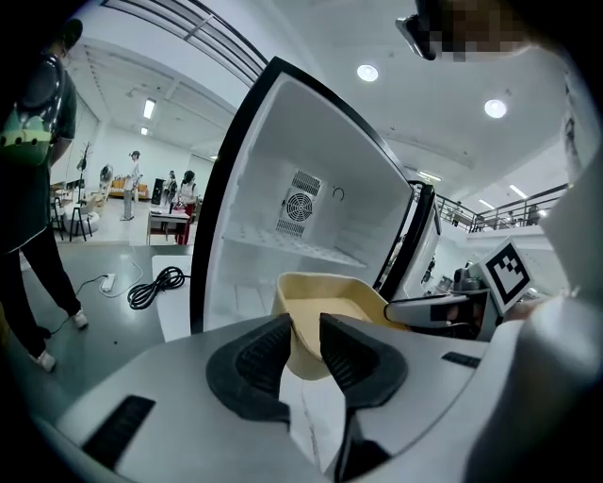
the container at pixel (329, 298) range from camera ... 19.7 centimetres.
the spot at (352, 200) range from camera ... 46.6 centimetres.
the spot at (340, 280) range from camera ... 19.8 centimetres.
the spot at (380, 162) range from camera ... 25.5 centimetres.
the spot at (381, 194) range from camera ... 37.3 centimetres.
